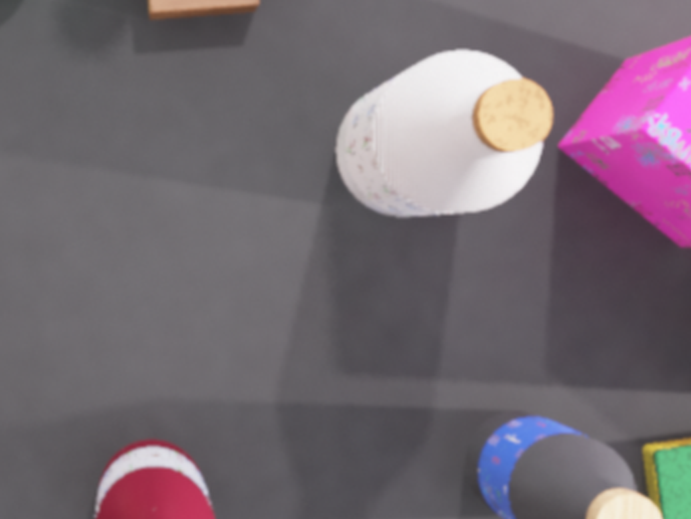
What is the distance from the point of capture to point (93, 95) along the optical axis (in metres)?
1.014

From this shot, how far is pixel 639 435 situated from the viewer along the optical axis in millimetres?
1055

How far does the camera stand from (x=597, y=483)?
2.801ft

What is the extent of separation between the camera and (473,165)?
0.807 meters

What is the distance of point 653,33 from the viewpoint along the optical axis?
105.3cm

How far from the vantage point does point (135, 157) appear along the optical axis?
1018 millimetres

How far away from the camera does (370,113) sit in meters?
0.904

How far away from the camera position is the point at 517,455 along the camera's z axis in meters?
0.932

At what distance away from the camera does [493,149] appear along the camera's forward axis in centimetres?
75.2
